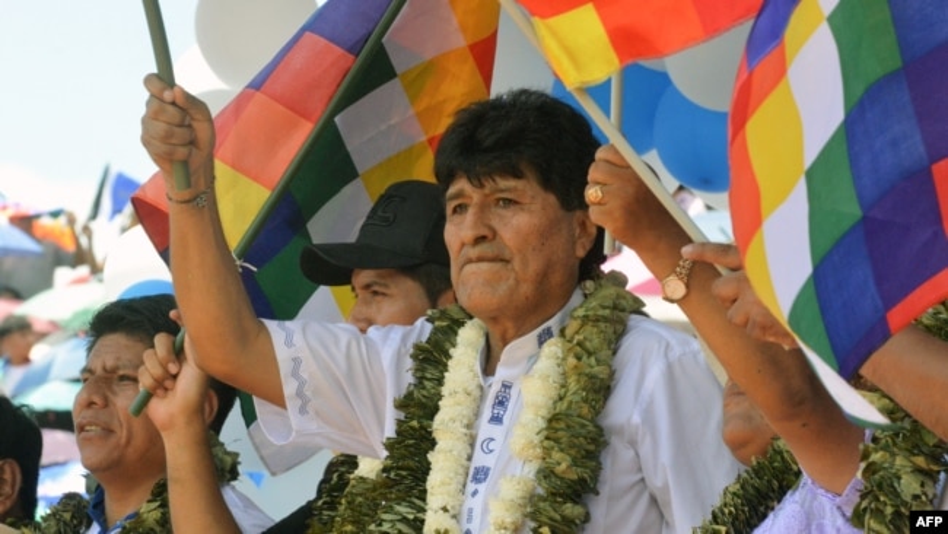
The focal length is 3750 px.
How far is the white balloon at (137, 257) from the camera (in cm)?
1224.2
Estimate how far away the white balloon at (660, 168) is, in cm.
1189.8
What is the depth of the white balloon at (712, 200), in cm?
1166.4
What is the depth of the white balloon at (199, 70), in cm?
1210.9
